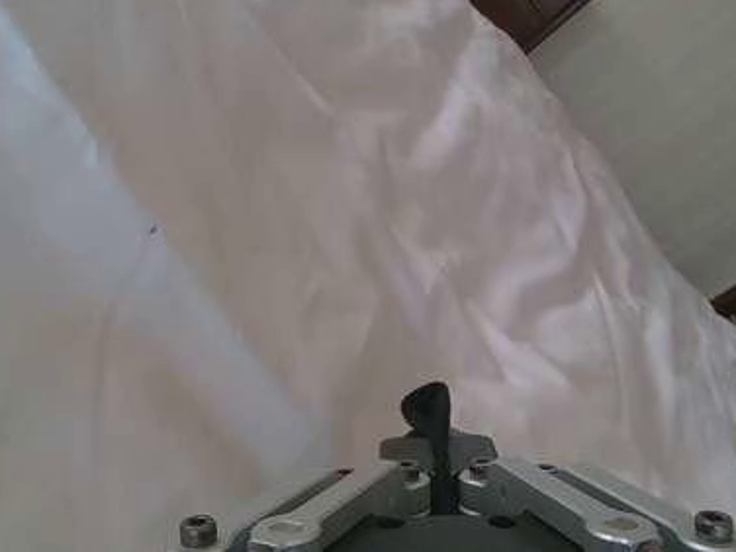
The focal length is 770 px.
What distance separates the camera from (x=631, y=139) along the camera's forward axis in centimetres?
340.1

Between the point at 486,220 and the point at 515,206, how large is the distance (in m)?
0.08

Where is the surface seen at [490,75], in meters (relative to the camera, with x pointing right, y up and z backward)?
(0.153, 0.252, -0.961)

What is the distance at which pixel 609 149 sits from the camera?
3435 millimetres

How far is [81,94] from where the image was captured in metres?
0.22

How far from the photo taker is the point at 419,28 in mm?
784

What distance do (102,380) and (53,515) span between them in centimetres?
3.6

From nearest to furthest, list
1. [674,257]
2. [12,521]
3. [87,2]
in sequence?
[12,521] → [87,2] → [674,257]

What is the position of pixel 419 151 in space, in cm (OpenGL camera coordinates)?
(3.6, 8.7, -53.6)

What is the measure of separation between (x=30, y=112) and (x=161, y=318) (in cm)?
6.2

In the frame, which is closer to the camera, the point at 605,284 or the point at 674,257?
the point at 605,284

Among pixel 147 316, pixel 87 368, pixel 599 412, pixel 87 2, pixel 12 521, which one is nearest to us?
pixel 12 521

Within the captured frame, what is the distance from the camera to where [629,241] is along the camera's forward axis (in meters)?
1.11

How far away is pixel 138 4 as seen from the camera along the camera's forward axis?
26.8 centimetres

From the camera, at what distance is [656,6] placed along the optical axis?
10.393ft

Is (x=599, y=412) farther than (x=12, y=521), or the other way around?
(x=599, y=412)

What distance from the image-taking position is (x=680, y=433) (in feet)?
2.04

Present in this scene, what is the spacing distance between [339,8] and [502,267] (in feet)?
0.71

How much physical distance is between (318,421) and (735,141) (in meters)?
3.55

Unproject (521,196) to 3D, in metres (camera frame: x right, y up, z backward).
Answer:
(0.135, 0.070, -0.672)

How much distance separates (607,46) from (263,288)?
333.7 cm

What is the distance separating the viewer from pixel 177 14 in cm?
29.1

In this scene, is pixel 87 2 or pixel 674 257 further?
pixel 674 257
